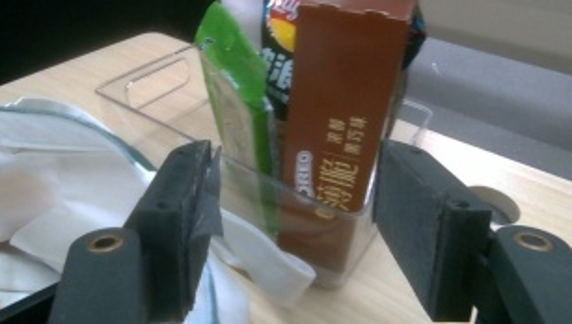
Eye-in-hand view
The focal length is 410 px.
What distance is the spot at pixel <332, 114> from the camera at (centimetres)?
That's 22.1 cm.
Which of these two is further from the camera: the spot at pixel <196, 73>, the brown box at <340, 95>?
The spot at pixel <196, 73> lies farther out.
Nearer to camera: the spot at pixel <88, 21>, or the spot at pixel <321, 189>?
The spot at pixel <321, 189>.
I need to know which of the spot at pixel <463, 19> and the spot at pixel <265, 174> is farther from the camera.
The spot at pixel <463, 19>.
